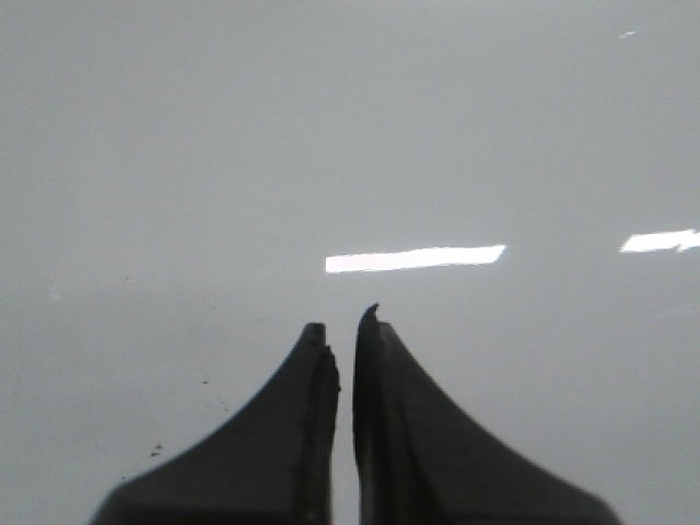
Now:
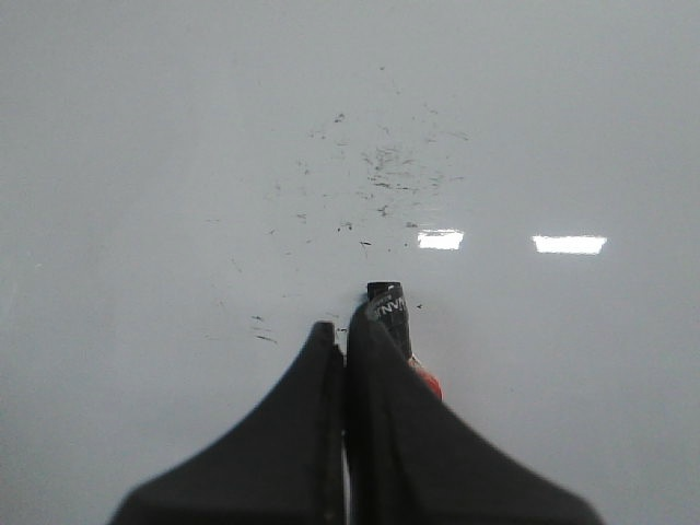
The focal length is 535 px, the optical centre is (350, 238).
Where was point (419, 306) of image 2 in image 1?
out of view
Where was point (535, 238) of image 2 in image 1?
out of view
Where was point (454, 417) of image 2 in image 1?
on the gripper
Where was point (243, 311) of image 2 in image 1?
out of view
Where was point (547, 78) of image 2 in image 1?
hidden
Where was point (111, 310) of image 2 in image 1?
out of view
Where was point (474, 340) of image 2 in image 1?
out of view
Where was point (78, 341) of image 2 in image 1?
out of view
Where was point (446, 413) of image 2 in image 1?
on the gripper
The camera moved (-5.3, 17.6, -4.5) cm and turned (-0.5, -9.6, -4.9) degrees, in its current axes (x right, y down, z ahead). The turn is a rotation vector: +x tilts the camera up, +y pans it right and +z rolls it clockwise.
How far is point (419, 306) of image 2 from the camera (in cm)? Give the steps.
Match in image 1: out of view, so can't triangulate
Estimated depth: about 32.7 cm
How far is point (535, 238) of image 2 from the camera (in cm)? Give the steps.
Match in image 1: out of view, so can't triangulate
Estimated depth: about 32.7 cm
